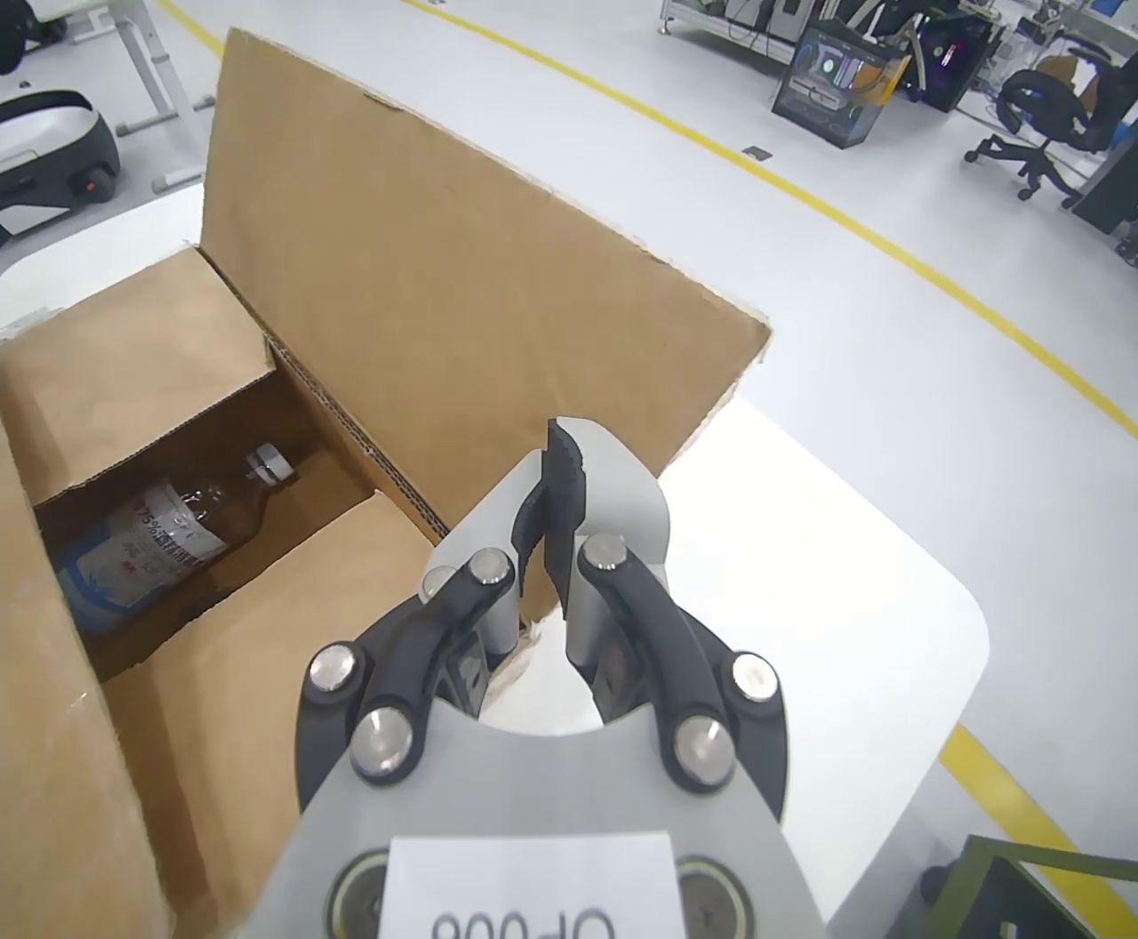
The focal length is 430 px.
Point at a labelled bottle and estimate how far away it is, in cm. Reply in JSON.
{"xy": [183, 523], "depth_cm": 27.6}
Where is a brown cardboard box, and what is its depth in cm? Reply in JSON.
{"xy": [385, 304], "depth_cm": 16.6}
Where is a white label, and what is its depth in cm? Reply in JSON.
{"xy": [602, 885], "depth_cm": 4.5}
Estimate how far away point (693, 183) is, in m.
1.736
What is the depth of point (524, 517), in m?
0.103
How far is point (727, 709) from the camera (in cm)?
6.5
